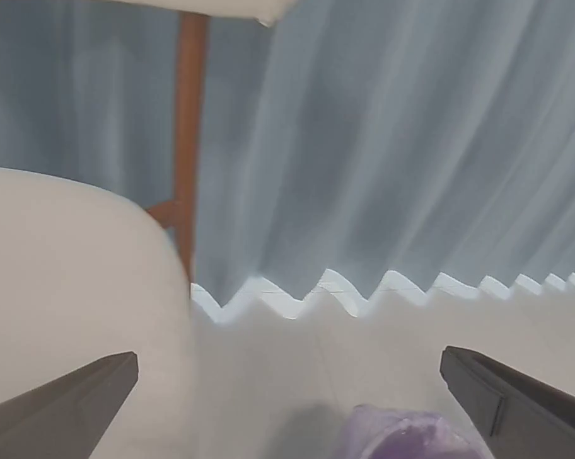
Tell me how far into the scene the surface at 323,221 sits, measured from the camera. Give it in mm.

706

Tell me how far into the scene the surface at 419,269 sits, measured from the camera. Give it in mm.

968

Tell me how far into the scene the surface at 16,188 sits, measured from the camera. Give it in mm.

261

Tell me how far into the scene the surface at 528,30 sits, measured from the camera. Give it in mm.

498

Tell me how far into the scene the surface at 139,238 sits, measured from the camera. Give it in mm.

266

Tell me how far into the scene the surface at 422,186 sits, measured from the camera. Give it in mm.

696

